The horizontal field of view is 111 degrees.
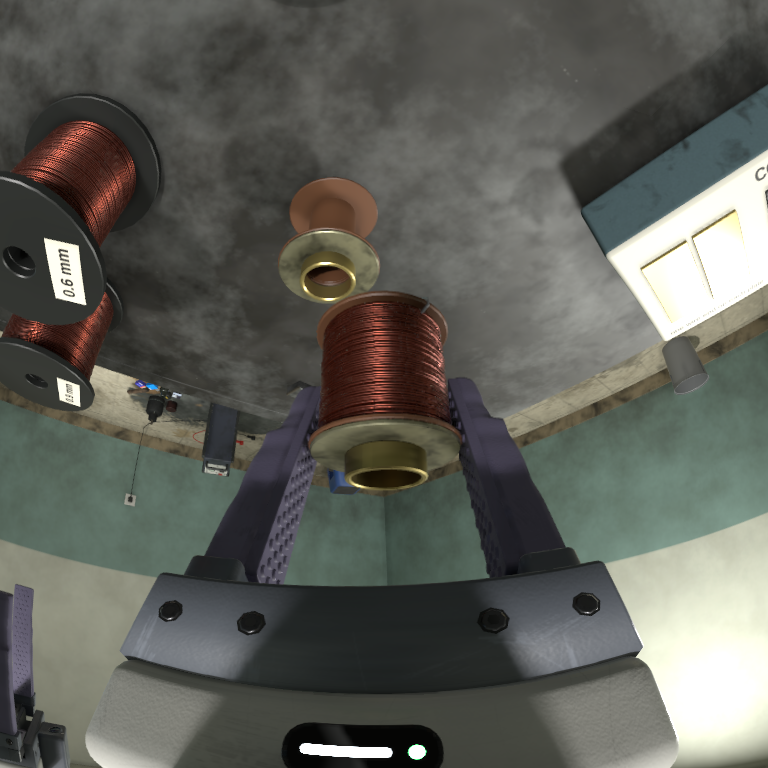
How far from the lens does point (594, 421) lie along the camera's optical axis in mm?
2497

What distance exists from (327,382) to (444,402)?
0.127 ft

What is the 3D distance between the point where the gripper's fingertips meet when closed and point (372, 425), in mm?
60

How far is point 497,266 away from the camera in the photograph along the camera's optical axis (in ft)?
0.832

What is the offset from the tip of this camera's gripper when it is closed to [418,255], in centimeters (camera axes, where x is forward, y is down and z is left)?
(7.7, -8.9, -2.1)

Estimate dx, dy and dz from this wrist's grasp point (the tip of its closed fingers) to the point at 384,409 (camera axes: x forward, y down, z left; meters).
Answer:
(-0.055, 0.000, 0.001)

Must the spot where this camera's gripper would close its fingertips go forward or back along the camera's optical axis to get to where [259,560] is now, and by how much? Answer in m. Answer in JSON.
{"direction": "back", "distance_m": 0.091}

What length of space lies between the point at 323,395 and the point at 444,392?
40mm

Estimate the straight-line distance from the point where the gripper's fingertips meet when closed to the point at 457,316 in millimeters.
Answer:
155

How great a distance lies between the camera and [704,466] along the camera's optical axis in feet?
5.834

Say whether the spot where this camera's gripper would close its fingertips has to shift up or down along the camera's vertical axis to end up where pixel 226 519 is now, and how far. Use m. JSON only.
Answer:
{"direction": "down", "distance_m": 0.027}

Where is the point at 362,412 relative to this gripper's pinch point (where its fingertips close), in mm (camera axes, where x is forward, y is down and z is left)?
(-55, 1, 7)

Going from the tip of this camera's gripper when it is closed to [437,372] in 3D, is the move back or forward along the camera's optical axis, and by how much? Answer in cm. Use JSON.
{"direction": "back", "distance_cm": 3.9}

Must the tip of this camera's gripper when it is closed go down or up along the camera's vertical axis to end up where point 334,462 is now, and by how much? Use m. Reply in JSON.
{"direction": "down", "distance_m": 0.021}

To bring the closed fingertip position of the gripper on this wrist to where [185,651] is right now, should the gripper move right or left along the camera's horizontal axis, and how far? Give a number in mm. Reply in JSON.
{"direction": "left", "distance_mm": 31}

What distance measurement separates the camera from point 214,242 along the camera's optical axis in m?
0.224

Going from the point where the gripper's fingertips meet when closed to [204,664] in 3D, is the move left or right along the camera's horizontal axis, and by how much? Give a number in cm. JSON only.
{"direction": "left", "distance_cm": 2.7}

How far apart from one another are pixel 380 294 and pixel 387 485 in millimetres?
66

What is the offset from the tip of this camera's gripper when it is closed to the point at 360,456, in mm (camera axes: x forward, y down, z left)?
(-50, 15, 8)

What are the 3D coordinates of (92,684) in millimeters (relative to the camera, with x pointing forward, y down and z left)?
(1634, 2072, 2010)
